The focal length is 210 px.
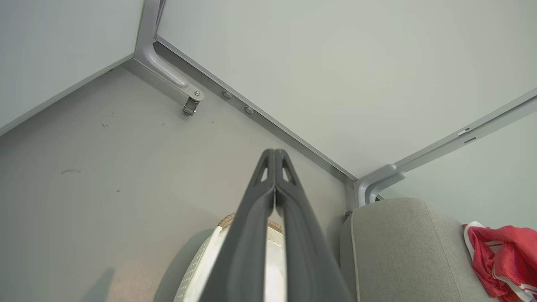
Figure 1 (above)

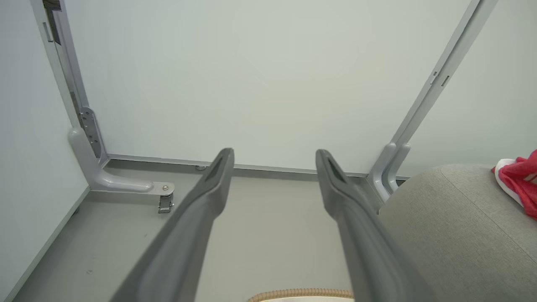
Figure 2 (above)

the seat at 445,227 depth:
15.9 inches
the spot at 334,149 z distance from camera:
28.5 inches
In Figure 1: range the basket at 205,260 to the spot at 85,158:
13.9 inches
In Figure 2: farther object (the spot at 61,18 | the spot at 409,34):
the spot at 409,34
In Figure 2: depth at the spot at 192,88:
21.4 inches
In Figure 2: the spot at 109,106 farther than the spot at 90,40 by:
3.7 inches
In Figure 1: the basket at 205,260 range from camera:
11.9 inches
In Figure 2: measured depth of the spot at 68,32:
16.9 inches
